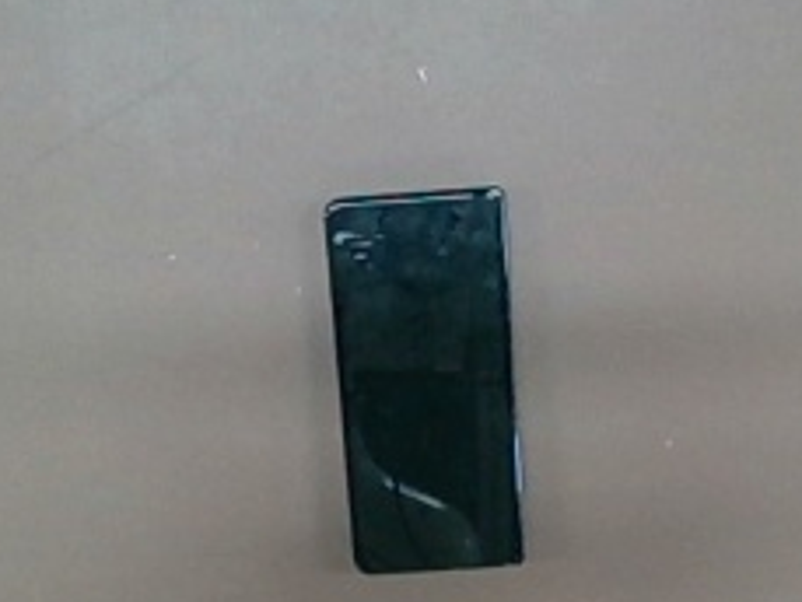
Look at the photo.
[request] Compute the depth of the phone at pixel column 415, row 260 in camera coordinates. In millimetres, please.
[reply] 546 mm.
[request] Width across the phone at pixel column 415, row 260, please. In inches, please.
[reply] 2.8 in.
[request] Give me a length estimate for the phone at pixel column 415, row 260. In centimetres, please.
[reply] 15.7 cm.
